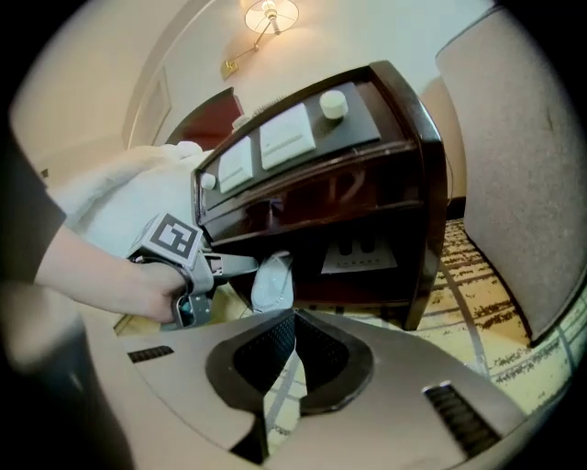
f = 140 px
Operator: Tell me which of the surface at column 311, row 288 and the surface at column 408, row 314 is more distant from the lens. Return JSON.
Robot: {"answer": "surface at column 311, row 288"}
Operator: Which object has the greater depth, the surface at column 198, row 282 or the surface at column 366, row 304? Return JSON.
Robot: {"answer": "surface at column 366, row 304"}
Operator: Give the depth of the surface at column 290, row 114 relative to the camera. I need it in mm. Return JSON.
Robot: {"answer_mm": 173}
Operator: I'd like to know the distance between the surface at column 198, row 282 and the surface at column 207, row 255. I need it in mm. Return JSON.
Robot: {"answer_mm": 52}
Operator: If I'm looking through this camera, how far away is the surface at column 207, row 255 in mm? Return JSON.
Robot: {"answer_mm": 198}
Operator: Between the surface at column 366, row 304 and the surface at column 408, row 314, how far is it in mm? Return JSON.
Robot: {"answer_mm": 100}
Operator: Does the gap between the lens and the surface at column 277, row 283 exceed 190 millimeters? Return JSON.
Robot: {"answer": true}
